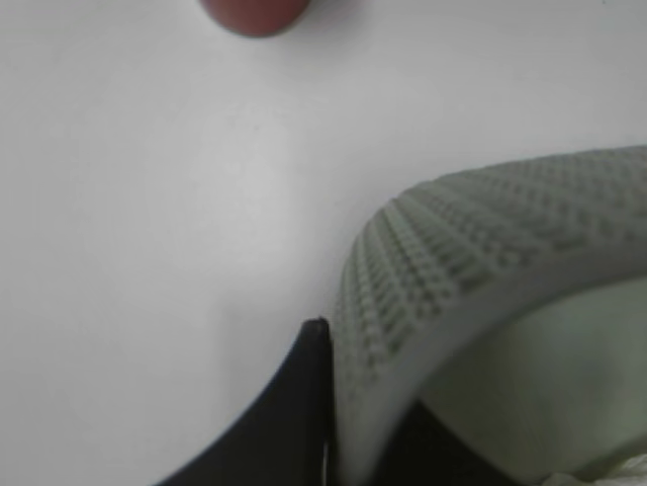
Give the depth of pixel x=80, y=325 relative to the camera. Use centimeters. 24.5 cm, roughly.
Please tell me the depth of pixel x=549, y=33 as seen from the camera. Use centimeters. Around 24.3 cm.
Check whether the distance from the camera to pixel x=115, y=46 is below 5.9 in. no
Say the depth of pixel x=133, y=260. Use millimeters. Around 244 mm.
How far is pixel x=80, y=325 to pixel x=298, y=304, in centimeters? Approximately 10.7 cm.
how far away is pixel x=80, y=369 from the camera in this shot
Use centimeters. 24.7 cm, roughly.
